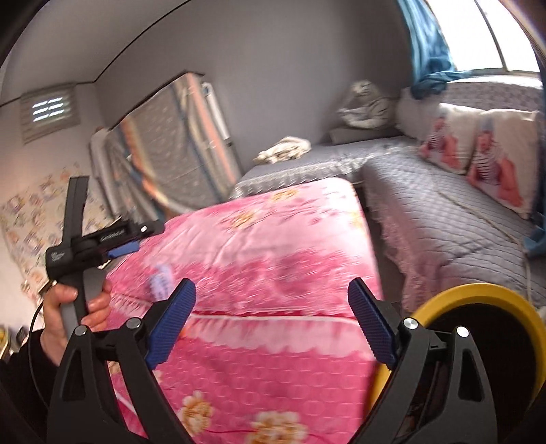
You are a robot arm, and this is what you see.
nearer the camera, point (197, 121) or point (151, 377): point (151, 377)
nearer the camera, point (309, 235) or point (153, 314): point (153, 314)
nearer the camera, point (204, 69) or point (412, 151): point (412, 151)
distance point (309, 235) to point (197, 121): 1867 millimetres
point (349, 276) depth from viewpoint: 269 millimetres
